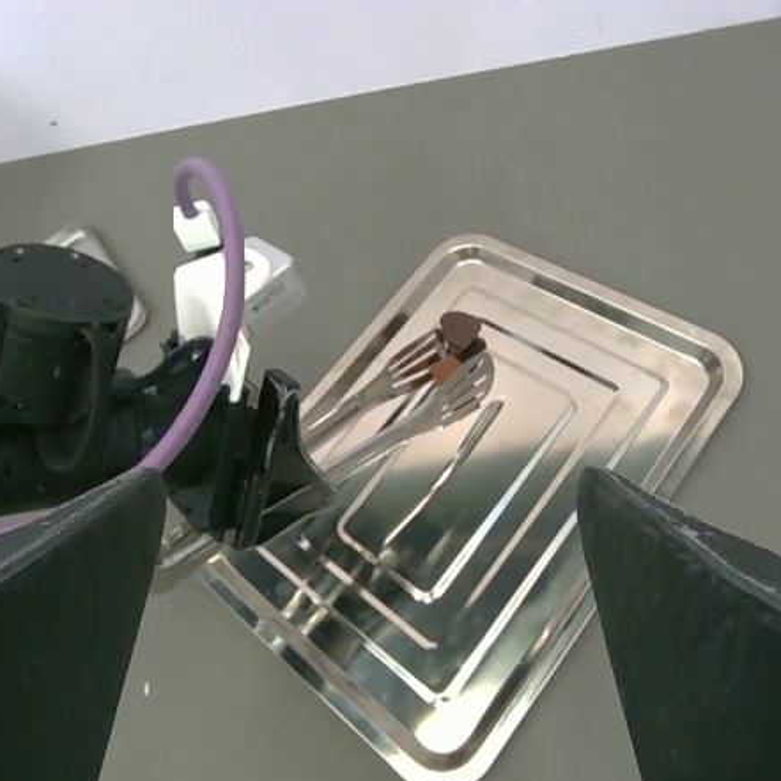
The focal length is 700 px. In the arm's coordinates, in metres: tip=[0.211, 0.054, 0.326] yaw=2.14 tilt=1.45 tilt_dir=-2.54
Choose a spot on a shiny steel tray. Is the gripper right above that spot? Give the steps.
Shiny steel tray: pixel (427, 603)
Where the gripper would land: (514, 699)
Offset right in the picture ≈ -0.050 m
Offset up in the picture ≈ 0.061 m
Picture right, in the arm's axes = (cos(yaw), sin(yaw)) = (cos(2.14), sin(2.14)) = (-0.539, 0.842)
Picture up, in the arm's axes = (-sin(yaw), cos(yaw)) = (-0.842, -0.539)
Move = offset right · picture right + offset up · picture up = -0.050 · (-0.539, 0.842) + 0.061 · (-0.842, -0.539) = (-0.024, -0.075) m
Target = tip + move = (0.211, 0.054) + (-0.024, -0.075) = (0.187, -0.021) m
Length of the move = √((-0.024)² + (-0.075)²) = 0.079 m
Lined up (within 0.02 m)? 0.079 ≥ 0.02, so no
